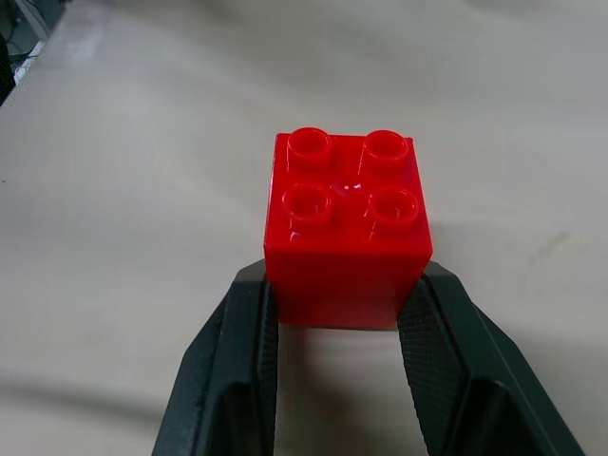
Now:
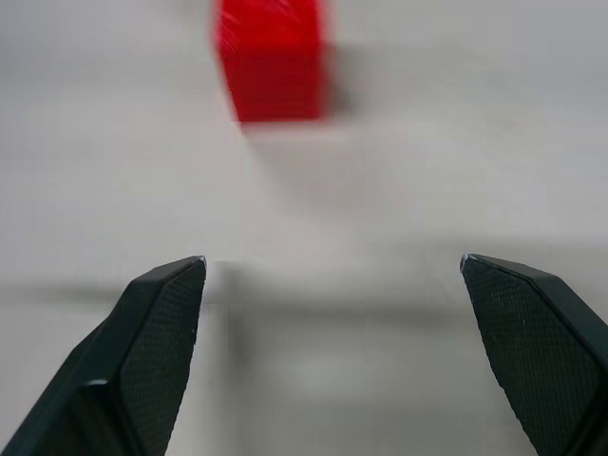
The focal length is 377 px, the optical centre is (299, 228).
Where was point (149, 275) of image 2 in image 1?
on the gripper
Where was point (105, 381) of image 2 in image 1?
on the gripper
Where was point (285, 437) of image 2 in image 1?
out of view
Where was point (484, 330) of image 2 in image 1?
on the gripper
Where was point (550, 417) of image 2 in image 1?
on the gripper
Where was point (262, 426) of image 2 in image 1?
out of view
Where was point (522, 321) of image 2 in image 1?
on the gripper
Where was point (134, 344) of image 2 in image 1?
on the gripper
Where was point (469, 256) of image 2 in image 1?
on the gripper
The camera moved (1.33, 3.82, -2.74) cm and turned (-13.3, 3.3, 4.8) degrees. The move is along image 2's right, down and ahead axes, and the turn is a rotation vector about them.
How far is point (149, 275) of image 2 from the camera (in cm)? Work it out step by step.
In image 1: it moves with the camera, so can't triangulate
Depth ≈ 7.9 cm
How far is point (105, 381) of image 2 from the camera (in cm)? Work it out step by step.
In image 1: it moves with the camera, so can't triangulate
Depth ≈ 5.6 cm
